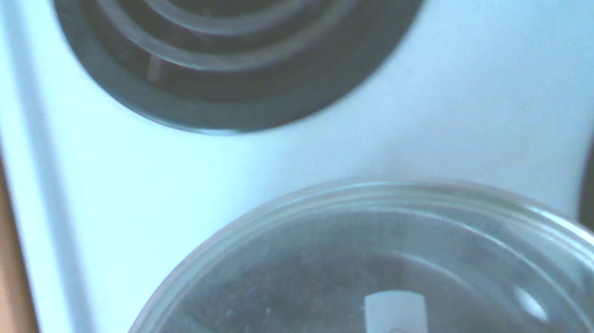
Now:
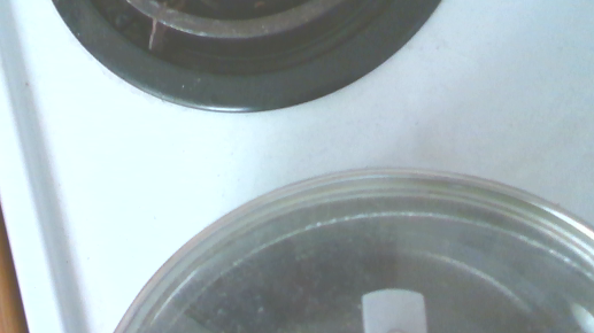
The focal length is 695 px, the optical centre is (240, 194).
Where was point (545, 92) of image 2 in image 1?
[499, 113]
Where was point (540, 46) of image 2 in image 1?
[494, 72]
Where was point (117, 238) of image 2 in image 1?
[121, 248]
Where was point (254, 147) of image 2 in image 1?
[243, 165]
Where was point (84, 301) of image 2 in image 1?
[91, 306]
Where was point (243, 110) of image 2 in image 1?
[232, 133]
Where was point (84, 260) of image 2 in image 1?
[91, 268]
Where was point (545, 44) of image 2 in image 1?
[498, 70]
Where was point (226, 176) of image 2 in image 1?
[219, 191]
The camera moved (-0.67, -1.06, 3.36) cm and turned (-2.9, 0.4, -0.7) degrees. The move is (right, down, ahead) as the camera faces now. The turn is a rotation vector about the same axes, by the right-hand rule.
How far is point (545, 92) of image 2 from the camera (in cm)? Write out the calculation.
In image 1: (499, 113)
Lens distortion: small
With the camera's turn undone = (499, 113) rotated by (2.9, -0.4, 0.7) degrees = (496, 81)
Disparity in x = 496 - 545 = -49 px
Pixels from centre = 496 - 240 = 256 px
Depth = (focal length * move right - pixels from centre * move ahead) / disparity = (695 * (-0.67) - 256 * 3.36) / (-49) = (-465.65 - 860.16) / (-49) = -1325.81 / (-49) = 27.1 cm
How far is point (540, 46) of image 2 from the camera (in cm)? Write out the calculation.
In image 1: (494, 72)
Lens distortion: small
With the camera's turn undone = (494, 72) rotated by (2.9, -0.4, 0.7) degrees = (493, 39)
Disparity in x = 493 - 540 = -47 px
Pixels from centre = 493 - 240 = 253 px
Depth = (focal length * move right - pixels from centre * move ahead) / disparity = (695 * (-0.67) - 253 * 3.36) / (-47) = (-465.65 - 850.08) / (-47) = -1315.73 / (-47) = 28.0 cm
